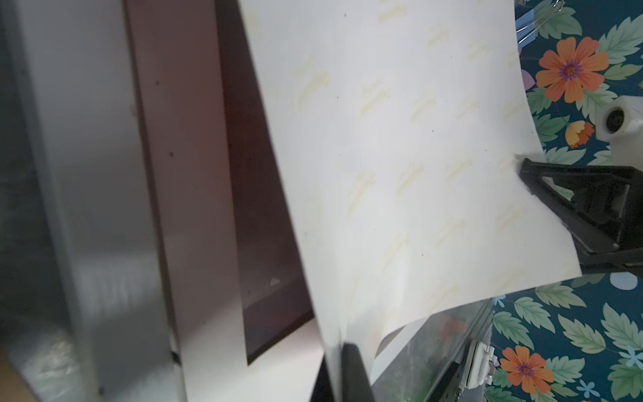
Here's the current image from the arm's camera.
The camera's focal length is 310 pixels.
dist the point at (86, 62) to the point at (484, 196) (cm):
22
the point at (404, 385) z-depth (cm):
30
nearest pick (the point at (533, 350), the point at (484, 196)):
point at (484, 196)
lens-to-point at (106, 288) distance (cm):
8
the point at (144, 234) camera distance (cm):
9
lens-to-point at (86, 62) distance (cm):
7
